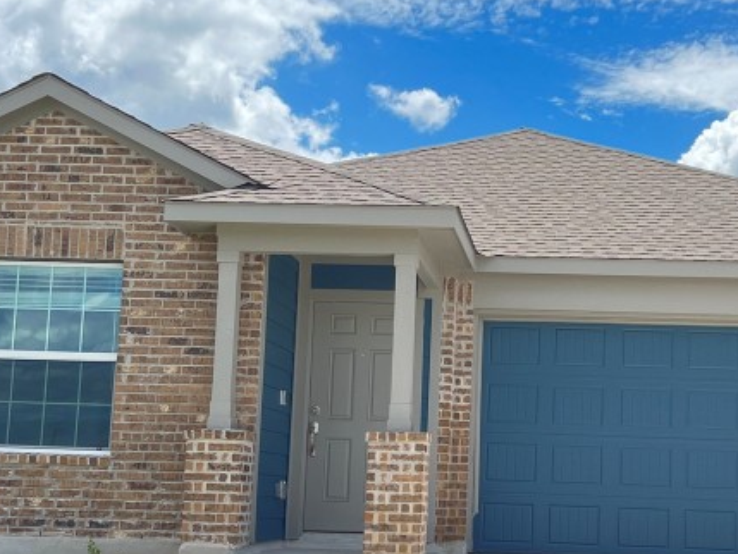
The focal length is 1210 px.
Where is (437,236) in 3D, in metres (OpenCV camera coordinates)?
(0.58, -0.33, 10.02)

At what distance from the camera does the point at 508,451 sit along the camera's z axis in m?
11.4

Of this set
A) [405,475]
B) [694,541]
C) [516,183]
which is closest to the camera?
[405,475]

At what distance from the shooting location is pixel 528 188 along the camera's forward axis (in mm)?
13680

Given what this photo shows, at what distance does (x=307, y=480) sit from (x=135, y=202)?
307 cm

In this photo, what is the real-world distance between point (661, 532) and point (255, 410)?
4046 millimetres

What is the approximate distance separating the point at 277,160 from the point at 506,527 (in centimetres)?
410

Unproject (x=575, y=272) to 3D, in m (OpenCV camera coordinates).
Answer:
(1.93, -0.04, 11.15)

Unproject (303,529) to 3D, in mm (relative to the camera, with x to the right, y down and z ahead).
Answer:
(-614, 2412, 11616)

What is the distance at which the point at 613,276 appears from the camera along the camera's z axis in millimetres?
11195

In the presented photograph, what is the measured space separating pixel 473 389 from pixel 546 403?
27.9 inches

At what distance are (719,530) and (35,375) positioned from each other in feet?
20.7

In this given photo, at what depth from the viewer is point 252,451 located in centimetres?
992

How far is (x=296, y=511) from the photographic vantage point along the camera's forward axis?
37.6ft

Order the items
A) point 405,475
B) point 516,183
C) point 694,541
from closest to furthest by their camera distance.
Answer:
point 405,475 < point 694,541 < point 516,183

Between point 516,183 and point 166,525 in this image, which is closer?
point 166,525

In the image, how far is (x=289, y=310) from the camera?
1141 cm

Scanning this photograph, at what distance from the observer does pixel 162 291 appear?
10513mm

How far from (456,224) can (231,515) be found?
2926mm

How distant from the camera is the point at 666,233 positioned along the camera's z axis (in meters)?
11.9

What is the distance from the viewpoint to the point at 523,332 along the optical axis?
11.5 m

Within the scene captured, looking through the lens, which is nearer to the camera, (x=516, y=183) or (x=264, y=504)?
(x=264, y=504)

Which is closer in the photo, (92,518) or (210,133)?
(92,518)
